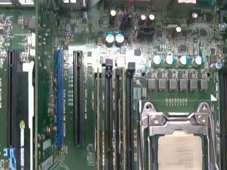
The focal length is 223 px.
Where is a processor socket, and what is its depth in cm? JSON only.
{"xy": [179, 153], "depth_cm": 21.0}
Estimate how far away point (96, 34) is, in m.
0.216
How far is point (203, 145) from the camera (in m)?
0.216
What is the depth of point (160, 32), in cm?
22.0
